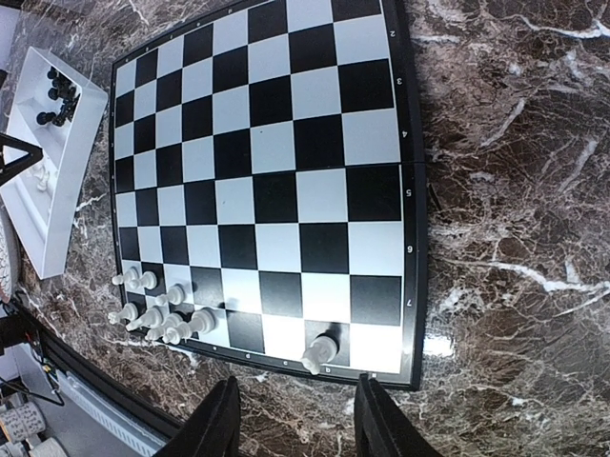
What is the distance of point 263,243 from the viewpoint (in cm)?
21.5

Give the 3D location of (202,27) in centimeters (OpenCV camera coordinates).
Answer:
(-7.5, -16.1, 21.9)

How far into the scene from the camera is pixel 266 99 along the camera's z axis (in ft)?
0.666

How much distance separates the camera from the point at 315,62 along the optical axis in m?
0.187

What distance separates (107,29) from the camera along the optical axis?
30.0cm

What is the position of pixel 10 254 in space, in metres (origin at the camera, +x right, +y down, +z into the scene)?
(-0.520, 0.046, 0.437)

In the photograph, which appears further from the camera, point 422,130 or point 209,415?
point 422,130

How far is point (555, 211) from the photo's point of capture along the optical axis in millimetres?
152

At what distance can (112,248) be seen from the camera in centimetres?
31.5

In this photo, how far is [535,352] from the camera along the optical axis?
0.161m

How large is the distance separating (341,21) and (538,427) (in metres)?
0.310

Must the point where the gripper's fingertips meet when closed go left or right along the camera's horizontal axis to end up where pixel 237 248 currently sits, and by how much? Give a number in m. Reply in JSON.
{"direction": "left", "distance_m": 0.041}

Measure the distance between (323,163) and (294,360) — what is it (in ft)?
0.438

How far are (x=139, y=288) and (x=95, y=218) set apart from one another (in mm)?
118

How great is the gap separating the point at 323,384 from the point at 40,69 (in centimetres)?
60.3

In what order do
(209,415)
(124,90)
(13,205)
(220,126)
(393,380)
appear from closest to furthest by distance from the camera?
(209,415) < (393,380) < (220,126) < (124,90) < (13,205)

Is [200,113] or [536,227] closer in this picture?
[536,227]

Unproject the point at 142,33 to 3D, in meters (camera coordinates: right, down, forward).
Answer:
(-0.160, -0.203, 0.272)

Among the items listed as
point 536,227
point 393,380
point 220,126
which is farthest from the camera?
point 220,126

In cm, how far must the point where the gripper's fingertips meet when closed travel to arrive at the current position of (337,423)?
16.9

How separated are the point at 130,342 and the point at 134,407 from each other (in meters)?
0.107

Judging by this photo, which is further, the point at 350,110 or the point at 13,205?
the point at 13,205

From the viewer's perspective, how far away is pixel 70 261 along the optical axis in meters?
0.367

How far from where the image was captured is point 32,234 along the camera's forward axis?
0.398m

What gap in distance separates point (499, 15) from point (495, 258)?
0.155m

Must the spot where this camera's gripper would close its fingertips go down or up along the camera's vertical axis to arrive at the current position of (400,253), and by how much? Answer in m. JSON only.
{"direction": "up", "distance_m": 0.038}

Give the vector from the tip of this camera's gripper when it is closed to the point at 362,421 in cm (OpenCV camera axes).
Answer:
(1.9, 0.5, -1.0)
